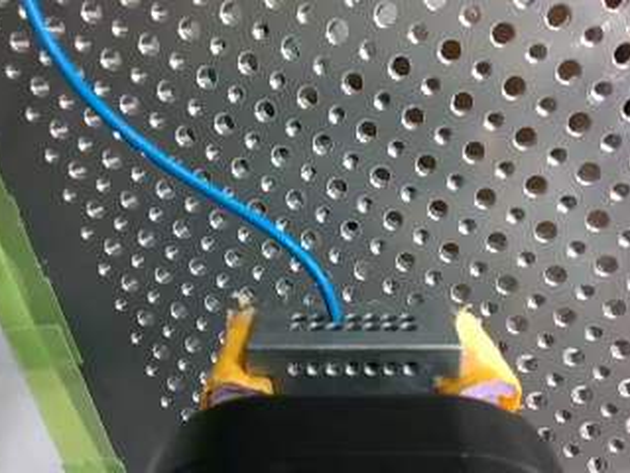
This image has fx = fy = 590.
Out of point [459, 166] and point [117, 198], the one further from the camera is point [117, 198].
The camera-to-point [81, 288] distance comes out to 31.5 centimetres.
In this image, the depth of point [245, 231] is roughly 28.2 centimetres.
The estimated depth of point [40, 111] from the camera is 28.5 centimetres.
